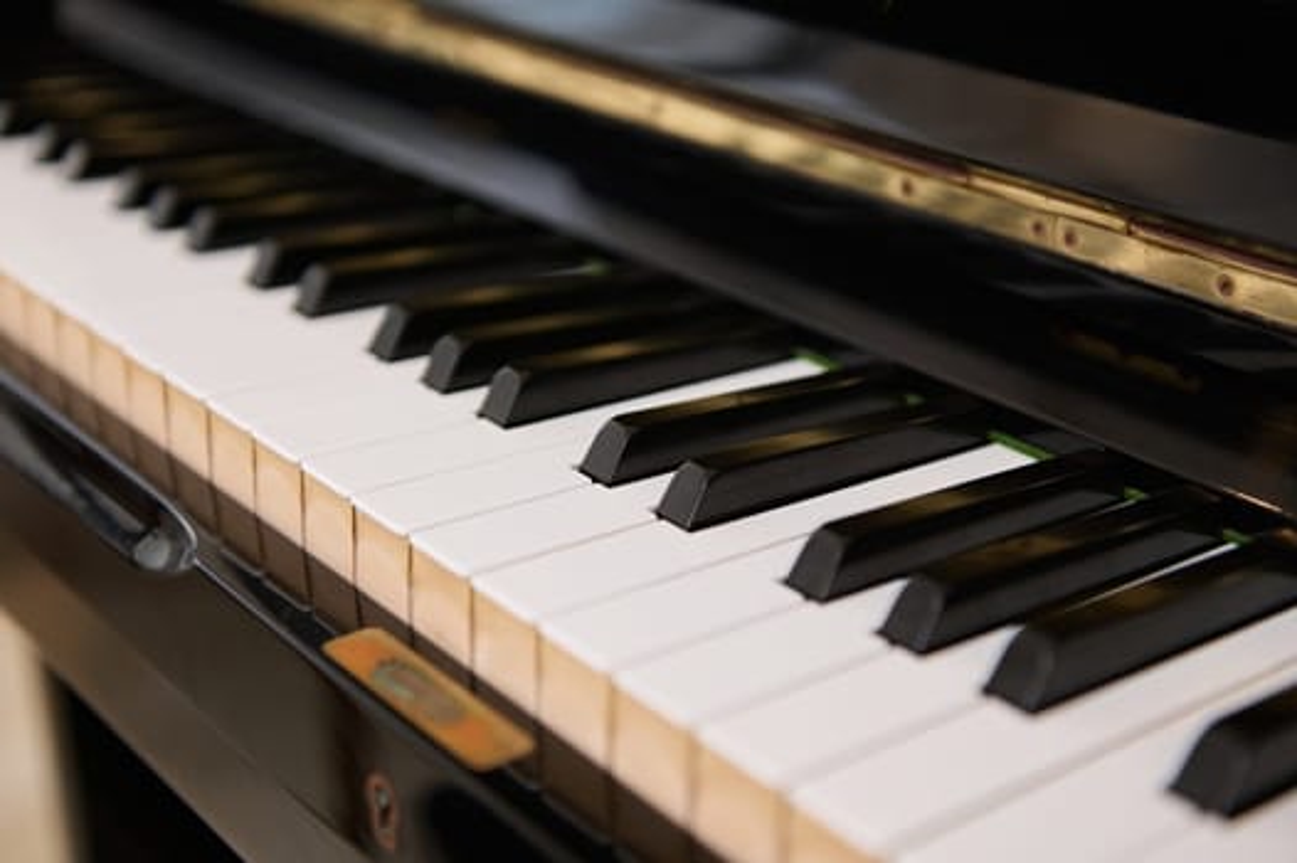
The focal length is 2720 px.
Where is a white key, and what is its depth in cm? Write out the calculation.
Position in the image: (706, 546)
Endpoints: (489, 595), (1022, 457)
Size in the image = sqrt((1022 - 489)^2 + (595 - 457)^2) = 551 px
True size ≈ 12.0 cm
Depth = focal length * true size / size in the image = 2720 * 12.0 / 551 = 59.2 cm
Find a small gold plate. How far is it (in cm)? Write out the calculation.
Position in the image: (430, 699)
Endpoints: (339, 637), (519, 758)
Size in the image = sqrt((519 - 339)^2 + (758 - 637)^2) = 217 px
True size ≈ 4.6 cm
Depth = focal length * true size / size in the image = 2720 * 4.6 / 217 = 57.7 cm
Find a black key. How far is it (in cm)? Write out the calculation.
Position in the image: (953, 521)
Endpoints: (790, 575), (1130, 464)
Size in the image = sqrt((1130 - 790)^2 + (575 - 464)^2) = 358 px
True size ≈ 7.8 cm
Depth = focal length * true size / size in the image = 2720 * 7.8 / 358 = 59.3 cm
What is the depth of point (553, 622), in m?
0.561
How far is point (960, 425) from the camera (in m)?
0.658
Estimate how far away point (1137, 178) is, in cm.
61.6
